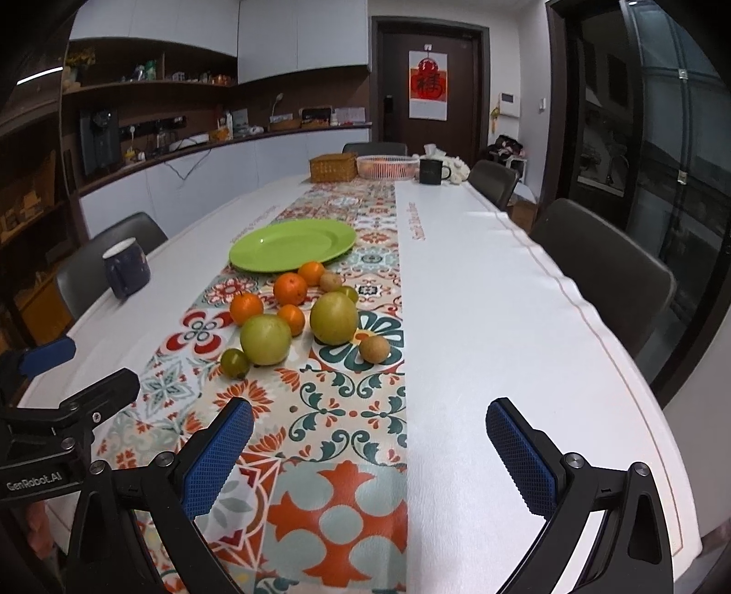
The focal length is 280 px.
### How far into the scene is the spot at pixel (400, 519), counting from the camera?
139 millimeters.

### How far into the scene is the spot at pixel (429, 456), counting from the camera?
178 millimeters.

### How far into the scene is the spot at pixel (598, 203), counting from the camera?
1524 millimeters.

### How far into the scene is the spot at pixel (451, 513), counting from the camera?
139 millimeters.

